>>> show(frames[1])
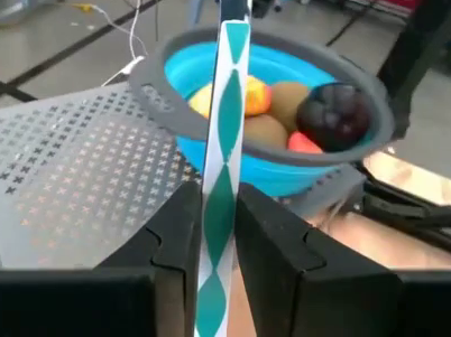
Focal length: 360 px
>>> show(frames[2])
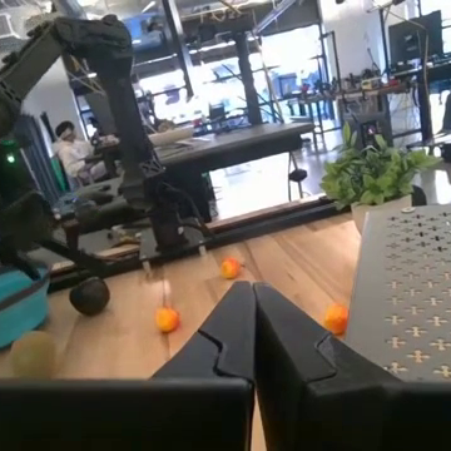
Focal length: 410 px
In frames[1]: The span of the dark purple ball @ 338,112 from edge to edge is 0.05 m.
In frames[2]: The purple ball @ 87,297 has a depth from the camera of 0.60 m.
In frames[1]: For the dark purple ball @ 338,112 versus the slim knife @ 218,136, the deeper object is the dark purple ball.
